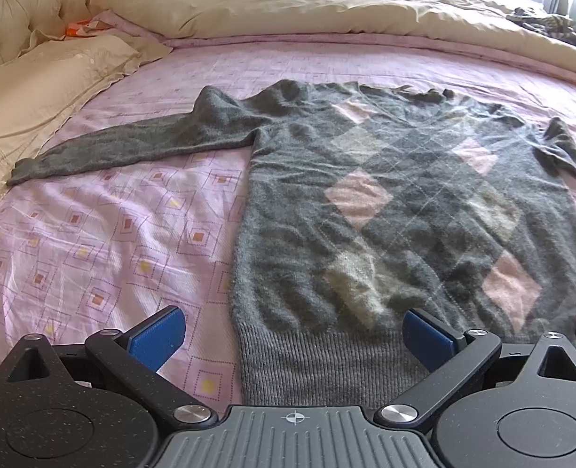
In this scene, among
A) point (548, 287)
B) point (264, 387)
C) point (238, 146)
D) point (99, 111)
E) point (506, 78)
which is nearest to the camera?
point (264, 387)

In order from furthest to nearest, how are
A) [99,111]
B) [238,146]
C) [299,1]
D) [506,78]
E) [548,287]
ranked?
[299,1]
[506,78]
[99,111]
[238,146]
[548,287]

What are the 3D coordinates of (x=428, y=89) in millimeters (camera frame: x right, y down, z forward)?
(238, -246, 527)

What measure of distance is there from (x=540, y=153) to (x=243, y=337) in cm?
43.2

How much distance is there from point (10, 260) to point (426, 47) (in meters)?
0.928

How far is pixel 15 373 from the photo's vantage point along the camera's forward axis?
0.218ft

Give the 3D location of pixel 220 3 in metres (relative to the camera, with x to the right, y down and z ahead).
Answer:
(-0.187, -0.627, 0.795)

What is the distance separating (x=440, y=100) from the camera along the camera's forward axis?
486mm

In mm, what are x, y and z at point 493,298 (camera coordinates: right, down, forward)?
(166, 53, 245)

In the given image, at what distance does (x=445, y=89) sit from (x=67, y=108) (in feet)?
2.289

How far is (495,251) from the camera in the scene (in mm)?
277

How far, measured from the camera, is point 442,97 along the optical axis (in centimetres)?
48.7

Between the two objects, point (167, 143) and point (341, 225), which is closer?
point (341, 225)

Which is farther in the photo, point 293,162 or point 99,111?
point 99,111

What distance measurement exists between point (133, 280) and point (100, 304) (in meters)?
0.036

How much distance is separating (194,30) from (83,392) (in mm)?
925

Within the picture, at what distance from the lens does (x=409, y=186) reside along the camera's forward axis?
33.4cm

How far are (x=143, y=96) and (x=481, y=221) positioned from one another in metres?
0.568

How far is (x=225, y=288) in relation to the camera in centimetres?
26.9

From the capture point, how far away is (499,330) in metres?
0.224

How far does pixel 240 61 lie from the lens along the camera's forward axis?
2.178 feet

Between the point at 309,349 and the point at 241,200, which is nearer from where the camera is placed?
the point at 309,349

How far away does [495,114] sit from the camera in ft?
1.509
